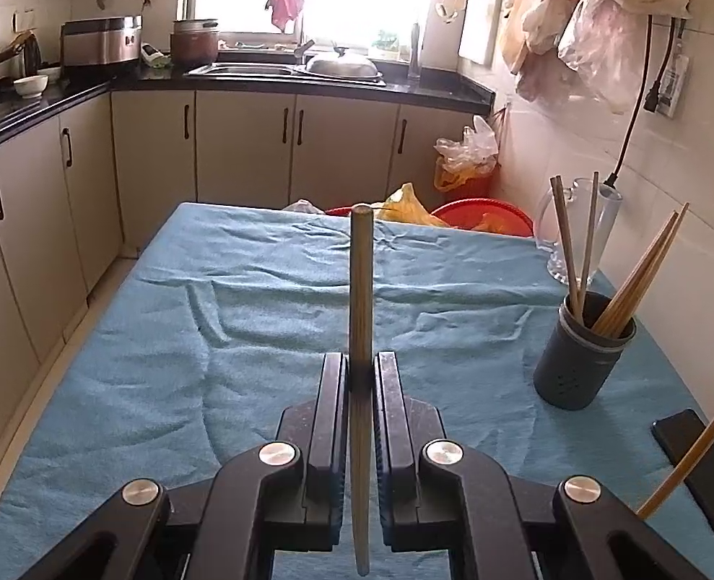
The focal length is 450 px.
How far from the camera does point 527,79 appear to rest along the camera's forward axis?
1.064 meters

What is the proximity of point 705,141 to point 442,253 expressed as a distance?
48.7 centimetres

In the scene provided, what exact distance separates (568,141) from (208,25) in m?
1.508

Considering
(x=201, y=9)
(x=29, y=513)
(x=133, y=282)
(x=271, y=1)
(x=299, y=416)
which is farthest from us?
(x=201, y=9)

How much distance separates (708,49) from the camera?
472 millimetres

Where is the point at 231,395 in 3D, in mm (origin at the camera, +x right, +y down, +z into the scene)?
(-113, 97, 384)

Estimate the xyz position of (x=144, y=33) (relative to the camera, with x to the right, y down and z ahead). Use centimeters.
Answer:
(-102.0, -119.1, 167.5)

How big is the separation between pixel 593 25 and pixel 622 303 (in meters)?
0.596

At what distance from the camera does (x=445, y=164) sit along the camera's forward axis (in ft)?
4.546

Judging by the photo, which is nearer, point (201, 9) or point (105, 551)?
point (105, 551)

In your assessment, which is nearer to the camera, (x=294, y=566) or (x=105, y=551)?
(x=105, y=551)

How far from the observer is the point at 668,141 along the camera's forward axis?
61.4cm

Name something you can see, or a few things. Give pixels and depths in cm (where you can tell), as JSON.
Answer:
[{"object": "blue-covered table", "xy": [292, 319], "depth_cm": 48.7}, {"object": "wooden chopstick", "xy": [361, 290]}, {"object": "dark grey utensil cup", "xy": [581, 355], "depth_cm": 37.9}]

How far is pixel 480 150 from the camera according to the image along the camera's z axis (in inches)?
50.97

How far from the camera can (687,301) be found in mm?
579

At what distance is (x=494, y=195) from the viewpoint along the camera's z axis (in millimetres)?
1444

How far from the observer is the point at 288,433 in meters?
0.091

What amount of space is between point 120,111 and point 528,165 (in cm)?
144.8
